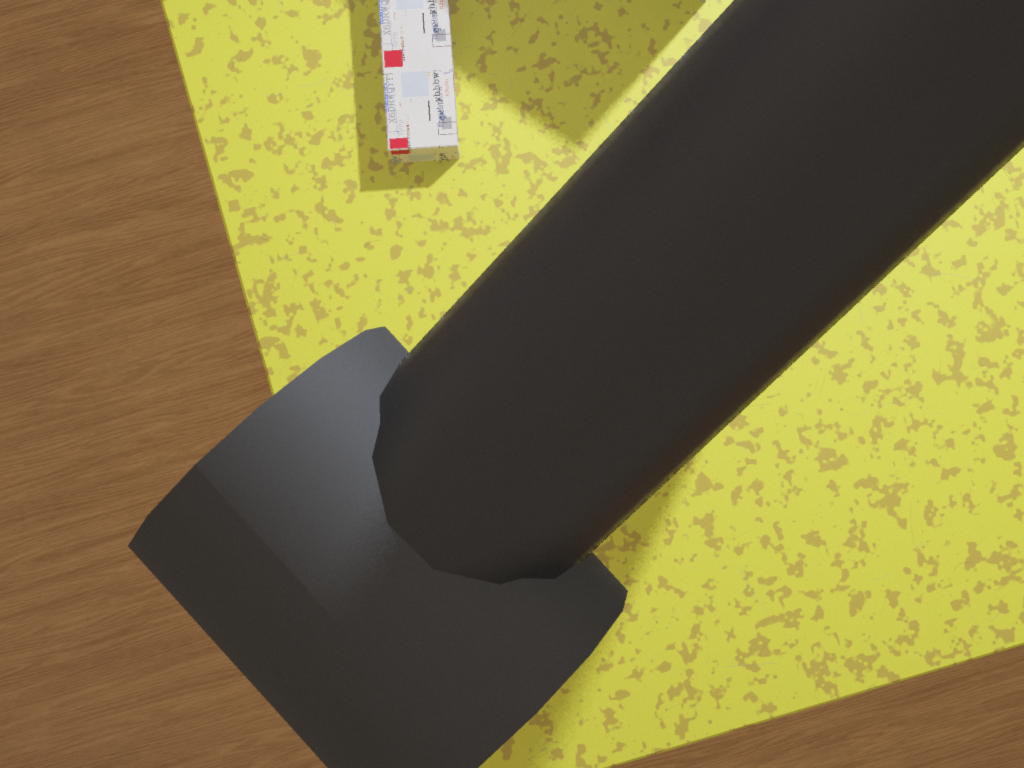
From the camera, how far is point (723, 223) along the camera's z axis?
25.0 cm

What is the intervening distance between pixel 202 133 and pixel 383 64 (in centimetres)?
14.4

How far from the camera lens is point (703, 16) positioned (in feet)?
3.015

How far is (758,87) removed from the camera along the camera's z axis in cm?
24.7

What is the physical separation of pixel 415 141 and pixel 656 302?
2.102 feet

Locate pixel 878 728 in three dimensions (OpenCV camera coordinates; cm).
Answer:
(51.2, 48.1, 178.5)

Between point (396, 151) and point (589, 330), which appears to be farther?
point (396, 151)

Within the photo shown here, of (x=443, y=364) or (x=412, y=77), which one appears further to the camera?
(x=412, y=77)

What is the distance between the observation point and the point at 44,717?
1784 millimetres

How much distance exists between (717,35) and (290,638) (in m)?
0.158

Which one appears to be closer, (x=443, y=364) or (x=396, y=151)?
(x=443, y=364)

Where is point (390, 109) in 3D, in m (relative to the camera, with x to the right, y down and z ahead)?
(-0.083, -0.188, 0.874)

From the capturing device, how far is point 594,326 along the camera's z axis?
261mm

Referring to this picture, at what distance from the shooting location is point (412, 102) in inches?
34.42

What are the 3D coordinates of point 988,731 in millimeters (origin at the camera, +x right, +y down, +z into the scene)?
(665, 485, 1785)

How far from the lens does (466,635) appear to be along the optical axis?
10.99 inches

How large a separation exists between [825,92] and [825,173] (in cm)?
1.5

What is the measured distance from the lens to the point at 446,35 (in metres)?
0.877

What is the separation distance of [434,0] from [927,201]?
0.680 m

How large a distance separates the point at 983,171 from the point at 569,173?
67.1 cm

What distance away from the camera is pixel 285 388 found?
0.285 m
